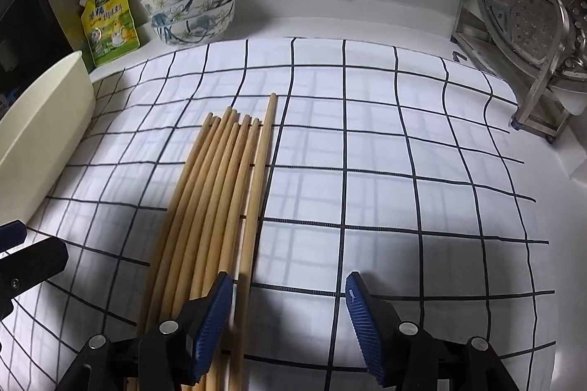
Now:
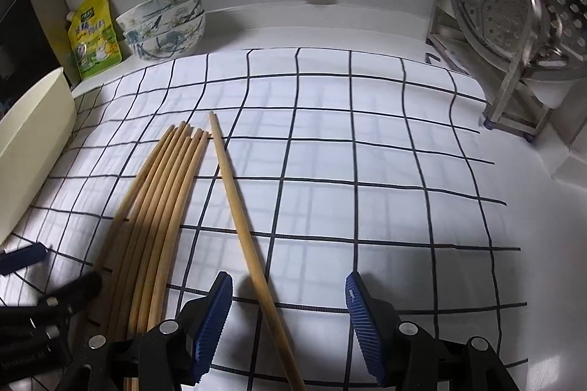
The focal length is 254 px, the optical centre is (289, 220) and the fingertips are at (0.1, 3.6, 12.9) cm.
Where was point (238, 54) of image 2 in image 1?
[279, 41]
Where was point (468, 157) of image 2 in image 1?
[503, 156]
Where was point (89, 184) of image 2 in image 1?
[119, 172]
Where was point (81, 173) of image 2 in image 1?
[108, 160]
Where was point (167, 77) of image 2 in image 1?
[201, 61]
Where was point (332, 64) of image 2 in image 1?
[378, 58]
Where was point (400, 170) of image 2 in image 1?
[449, 165]
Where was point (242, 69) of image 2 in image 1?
[284, 56]
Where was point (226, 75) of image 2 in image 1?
[268, 62]
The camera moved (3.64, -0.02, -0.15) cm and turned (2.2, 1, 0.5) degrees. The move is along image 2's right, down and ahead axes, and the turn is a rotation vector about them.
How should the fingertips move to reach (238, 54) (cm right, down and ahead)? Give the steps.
Same point in image 1: (279, 41)
Lens distortion: too large to triangulate
Estimated depth ≈ 20.4 cm
Right of the camera ≈ -4.9 cm
Down from the camera ≈ -16.1 cm
From the fingertips = (right, down, depth) - fingertips = (-4.9, -16.1, 20.4) - (0.1, 3.6, 12.9) = (-5.0, -19.7, 7.5) cm
Between the fingers? no
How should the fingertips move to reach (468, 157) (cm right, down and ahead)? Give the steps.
Same point in image 1: (503, 156)
Lens distortion: too large to triangulate
Estimated depth ≈ 16.4 cm
Right of the camera ≈ 14.6 cm
Down from the camera ≈ -5.2 cm
From the fingertips = (right, down, depth) - fingertips = (14.6, -5.2, 16.4) - (0.1, 3.6, 12.9) = (14.5, -8.8, 3.5) cm
Between the fingers? no
